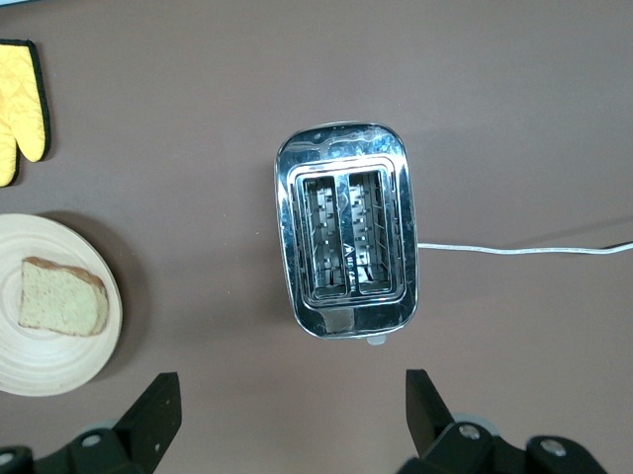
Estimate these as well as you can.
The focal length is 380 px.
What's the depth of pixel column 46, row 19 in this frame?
Approximately 58.9 cm.

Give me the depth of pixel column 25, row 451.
9.8 cm from the camera.

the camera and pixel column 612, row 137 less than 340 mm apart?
No.

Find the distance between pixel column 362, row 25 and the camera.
Its depth is about 57.5 cm.

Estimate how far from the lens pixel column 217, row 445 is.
Somewhere near 67.4 cm.

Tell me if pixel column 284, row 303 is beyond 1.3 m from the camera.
No.

